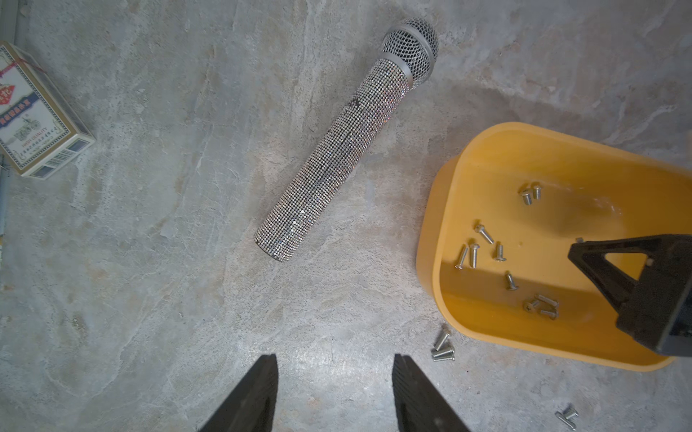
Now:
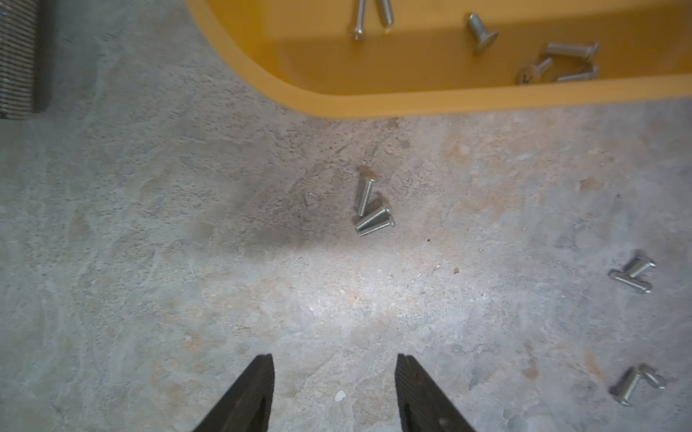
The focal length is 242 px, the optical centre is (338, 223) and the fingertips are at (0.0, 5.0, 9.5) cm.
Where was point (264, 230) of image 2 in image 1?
[381, 343]
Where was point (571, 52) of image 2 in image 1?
[547, 301]
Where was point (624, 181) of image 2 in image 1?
[566, 364]
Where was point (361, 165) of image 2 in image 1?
[442, 322]
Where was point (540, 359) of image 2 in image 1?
out of view
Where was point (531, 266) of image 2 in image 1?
[517, 399]
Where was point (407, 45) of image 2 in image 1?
[478, 276]
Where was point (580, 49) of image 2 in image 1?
[552, 301]
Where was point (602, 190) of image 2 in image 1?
[555, 366]
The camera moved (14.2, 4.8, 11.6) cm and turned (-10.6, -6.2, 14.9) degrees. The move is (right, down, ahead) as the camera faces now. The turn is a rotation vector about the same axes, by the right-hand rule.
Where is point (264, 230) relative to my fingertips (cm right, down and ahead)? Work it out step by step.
Match in image 1: (381, 343)
Lens distortion: small
Corrected for the turn = (381, 343) rotated by (10.6, 6.2, -14.9) degrees = (428, 277)
Disparity in x = 428 - 264 = 164 px
Pixels from centre = 428 - 338 = 90 px
Depth = (focal length · move right - pixels from centre · move ahead) / disparity = (242 · 14.2 - 90 · 11.6) / 164 = (3436.4 - 1044) / 164 = 2392.4 / 164 = 14.6 cm
Right of the camera = (x - centre x) · depth / focal length = (264 - 338) · 14.6 / 242 = -4.5 cm
Down from the camera = (y - centre y) · depth / focal length = (230 - 223) · 14.6 / 242 = 0.4 cm
Offset = (right, down, depth) - fingertips = (-4.5, 0.4, 14.6) - (0.0, 5.0, 9.5) = (-4.5, -4.6, 5.1) cm
Between the fingers? no
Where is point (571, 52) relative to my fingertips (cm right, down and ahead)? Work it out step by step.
Match in image 1: (547, 301)
Lens distortion: small, but non-square pixels can throw off triangulation
Depth by eye ≈ 12.0 cm
Right of the camera ≈ 11.6 cm
Down from the camera ≈ -8.0 cm
Offset = (right, down, depth) - fingertips = (11.6, -8.0, 12.0) - (0.0, 5.0, 9.5) = (11.6, -13.0, 2.5) cm
Between the fingers? no
